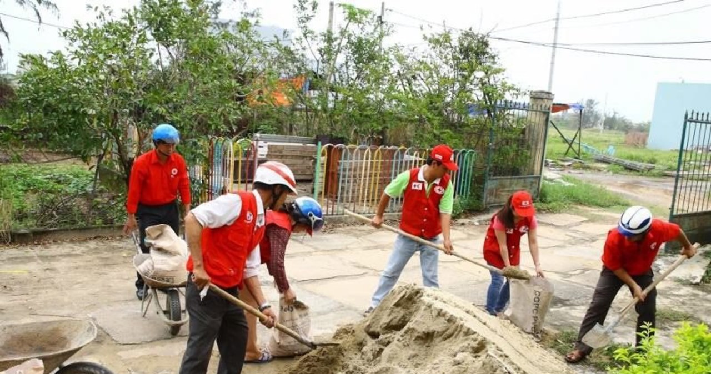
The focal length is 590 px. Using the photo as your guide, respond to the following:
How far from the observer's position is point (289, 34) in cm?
1440

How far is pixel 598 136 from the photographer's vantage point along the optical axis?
52688mm

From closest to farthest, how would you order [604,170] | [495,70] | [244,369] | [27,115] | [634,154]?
1. [244,369]
2. [27,115]
3. [495,70]
4. [604,170]
5. [634,154]

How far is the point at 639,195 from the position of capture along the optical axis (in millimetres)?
17328

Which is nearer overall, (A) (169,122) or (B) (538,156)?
(A) (169,122)

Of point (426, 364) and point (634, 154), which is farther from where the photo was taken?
point (634, 154)

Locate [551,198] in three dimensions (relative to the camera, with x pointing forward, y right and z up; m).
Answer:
(13.35, 4.47, -0.26)

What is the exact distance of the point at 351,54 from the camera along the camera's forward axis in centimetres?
1380

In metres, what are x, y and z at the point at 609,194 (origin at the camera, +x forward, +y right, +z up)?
(15.59, 6.75, -0.20)

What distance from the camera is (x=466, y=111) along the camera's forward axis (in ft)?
38.6

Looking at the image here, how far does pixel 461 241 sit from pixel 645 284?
4484 millimetres

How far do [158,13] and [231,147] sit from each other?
2.04 metres

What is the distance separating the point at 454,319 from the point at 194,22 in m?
6.20

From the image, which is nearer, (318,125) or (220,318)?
(220,318)

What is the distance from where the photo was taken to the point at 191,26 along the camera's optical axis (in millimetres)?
8031

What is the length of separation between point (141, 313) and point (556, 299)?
451 centimetres

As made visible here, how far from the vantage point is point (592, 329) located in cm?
487

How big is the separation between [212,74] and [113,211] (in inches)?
90.7

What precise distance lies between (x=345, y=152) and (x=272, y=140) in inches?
128

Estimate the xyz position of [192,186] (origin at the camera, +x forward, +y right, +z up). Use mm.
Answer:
(8375, -2327, 4)

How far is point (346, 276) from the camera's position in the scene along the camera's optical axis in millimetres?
6969

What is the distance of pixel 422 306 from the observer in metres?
3.70

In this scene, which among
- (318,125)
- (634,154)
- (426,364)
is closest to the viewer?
(426,364)
